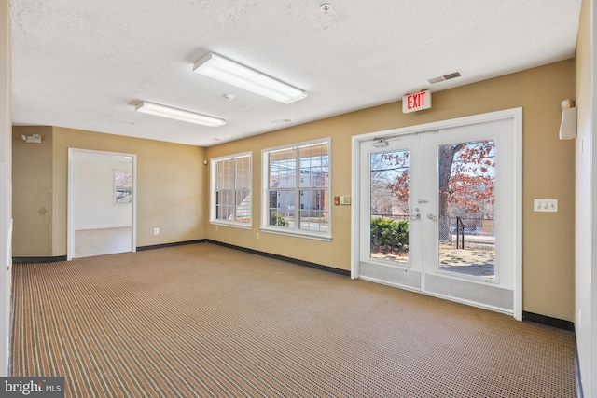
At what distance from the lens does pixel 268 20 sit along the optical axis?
2.10 m

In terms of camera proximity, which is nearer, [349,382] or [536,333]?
[349,382]

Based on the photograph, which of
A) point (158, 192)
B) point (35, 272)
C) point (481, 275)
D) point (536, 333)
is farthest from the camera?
point (158, 192)

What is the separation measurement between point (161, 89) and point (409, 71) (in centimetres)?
285

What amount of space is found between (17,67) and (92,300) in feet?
8.49

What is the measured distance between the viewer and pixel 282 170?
5.63m

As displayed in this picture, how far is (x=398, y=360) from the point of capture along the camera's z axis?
219 cm

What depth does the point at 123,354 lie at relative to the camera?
7.36 ft

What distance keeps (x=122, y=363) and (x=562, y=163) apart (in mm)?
4095

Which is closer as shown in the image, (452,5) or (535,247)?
(452,5)

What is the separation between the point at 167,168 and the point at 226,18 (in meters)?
5.47

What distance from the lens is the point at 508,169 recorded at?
9.84 feet

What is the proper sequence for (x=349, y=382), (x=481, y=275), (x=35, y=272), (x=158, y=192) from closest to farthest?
(x=349, y=382)
(x=481, y=275)
(x=35, y=272)
(x=158, y=192)

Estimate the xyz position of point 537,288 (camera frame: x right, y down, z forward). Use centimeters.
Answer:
(233, 87, 278)

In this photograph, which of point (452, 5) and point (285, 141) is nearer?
point (452, 5)

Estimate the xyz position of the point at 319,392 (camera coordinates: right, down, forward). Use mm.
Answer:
(133, 1232, 1815)

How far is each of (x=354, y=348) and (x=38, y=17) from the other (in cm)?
344

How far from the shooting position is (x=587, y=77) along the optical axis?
1.59 m

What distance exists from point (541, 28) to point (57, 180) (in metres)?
7.20

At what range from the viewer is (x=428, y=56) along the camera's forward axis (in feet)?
8.61

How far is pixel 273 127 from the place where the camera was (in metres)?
5.38

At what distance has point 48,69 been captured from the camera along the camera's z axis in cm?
288

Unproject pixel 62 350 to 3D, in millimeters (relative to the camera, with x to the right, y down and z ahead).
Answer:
(-1875, 1206, 2268)
